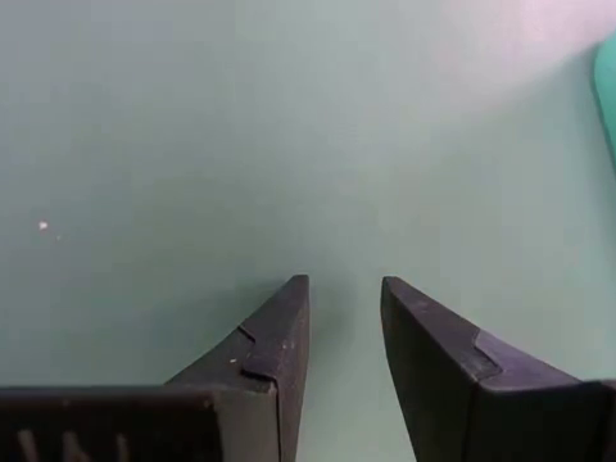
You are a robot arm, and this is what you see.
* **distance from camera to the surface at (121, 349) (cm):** 9.7
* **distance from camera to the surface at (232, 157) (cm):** 10.8
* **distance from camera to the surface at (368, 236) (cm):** 11.7
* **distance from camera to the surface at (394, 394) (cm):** 11.5
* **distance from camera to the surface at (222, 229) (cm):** 10.6
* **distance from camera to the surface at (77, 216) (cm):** 9.7
